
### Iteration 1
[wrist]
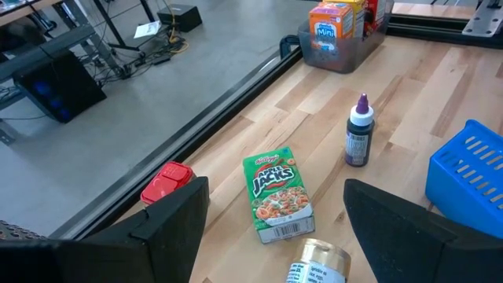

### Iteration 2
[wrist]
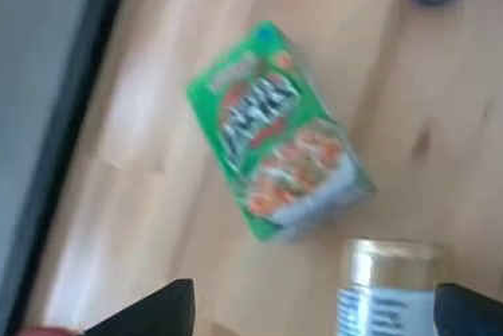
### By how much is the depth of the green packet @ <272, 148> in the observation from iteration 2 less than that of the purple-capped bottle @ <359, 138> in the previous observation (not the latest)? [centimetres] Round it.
8

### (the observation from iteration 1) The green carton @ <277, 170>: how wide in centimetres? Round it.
7

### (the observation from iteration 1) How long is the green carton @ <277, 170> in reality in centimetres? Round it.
12

